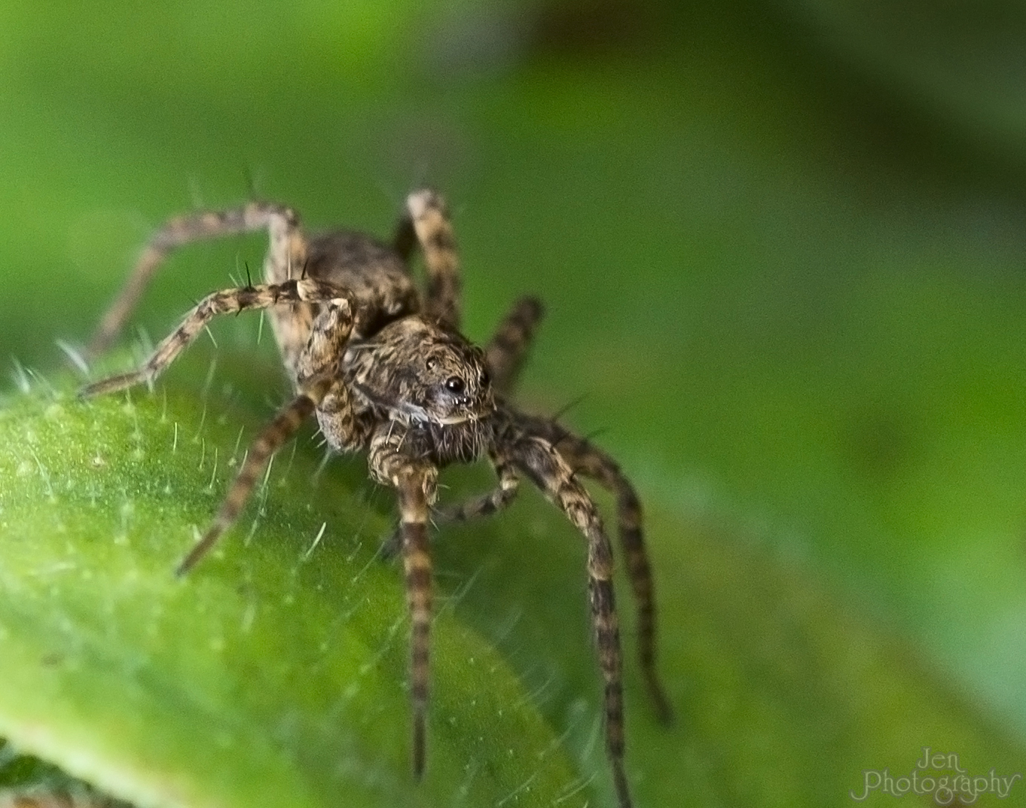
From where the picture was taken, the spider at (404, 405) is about 3.4 centimetres away.
